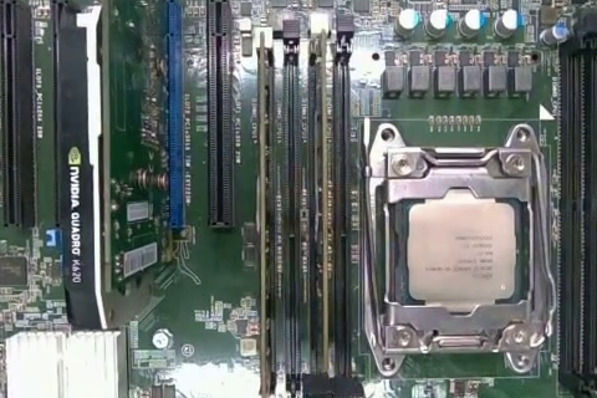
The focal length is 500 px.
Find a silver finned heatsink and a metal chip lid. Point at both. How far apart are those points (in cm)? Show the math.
Silver finned heatsink: pixel (65, 383), depth ≈ 19.2 cm
Metal chip lid: pixel (459, 253), depth ≈ 19.6 cm
Difference in the image plane ≈ 16.4 cm
Depth difference = 19.6 - 19.2 = 0.4 cm
Straight-line distance = sqrt(difference in the image plane^2 + depth difference^2) = sqrt(16.4^2 + 0.4^2) = 16.4 cm
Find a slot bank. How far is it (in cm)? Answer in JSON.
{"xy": [301, 202], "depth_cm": 20.0}
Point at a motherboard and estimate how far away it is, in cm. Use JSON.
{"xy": [200, 340], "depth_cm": 20.2}
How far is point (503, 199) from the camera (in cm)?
19.8
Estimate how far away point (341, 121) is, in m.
0.200
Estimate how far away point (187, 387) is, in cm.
20.3
